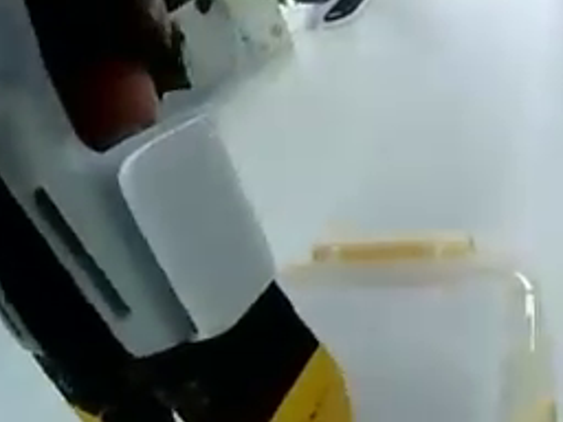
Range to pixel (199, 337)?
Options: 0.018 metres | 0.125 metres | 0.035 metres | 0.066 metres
0.066 metres

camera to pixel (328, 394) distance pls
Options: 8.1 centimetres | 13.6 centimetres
8.1 centimetres

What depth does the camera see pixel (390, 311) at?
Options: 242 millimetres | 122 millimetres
242 millimetres

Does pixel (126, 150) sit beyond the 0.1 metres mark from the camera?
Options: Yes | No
No

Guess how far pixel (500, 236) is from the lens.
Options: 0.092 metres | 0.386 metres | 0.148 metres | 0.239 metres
0.239 metres

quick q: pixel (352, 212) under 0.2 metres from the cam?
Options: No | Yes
No

